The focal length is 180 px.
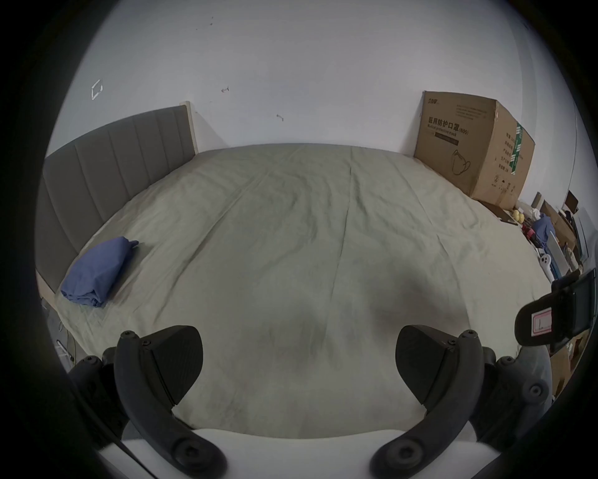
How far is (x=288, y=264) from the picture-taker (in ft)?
0.878

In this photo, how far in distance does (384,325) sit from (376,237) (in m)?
0.172

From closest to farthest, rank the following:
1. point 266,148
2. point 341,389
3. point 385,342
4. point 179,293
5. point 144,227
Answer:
point 341,389, point 385,342, point 179,293, point 144,227, point 266,148

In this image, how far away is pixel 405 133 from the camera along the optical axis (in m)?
0.901

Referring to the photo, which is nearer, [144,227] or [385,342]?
[385,342]

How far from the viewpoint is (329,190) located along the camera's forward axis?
455 mm

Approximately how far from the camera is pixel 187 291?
0.220m

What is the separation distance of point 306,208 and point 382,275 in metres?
0.216

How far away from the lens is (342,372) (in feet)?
0.499

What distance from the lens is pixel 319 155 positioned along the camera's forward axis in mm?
742

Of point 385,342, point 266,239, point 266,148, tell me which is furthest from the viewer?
point 266,148

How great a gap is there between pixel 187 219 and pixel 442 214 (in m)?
0.672

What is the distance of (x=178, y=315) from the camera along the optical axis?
18.9 cm

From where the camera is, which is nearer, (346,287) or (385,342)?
(385,342)

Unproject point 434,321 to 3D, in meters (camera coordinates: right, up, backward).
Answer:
(0.190, -0.115, -0.185)

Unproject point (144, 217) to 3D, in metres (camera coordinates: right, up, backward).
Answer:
(-0.450, 0.065, -0.379)

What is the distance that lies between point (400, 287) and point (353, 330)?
10.3 cm

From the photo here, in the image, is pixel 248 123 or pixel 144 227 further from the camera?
pixel 248 123

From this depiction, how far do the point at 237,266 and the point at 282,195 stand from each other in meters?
0.238

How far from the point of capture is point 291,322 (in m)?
0.199

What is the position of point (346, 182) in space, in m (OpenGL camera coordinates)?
(0.142, 0.175, -0.505)

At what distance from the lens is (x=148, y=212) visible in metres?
0.400

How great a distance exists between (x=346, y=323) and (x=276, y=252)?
0.506 ft
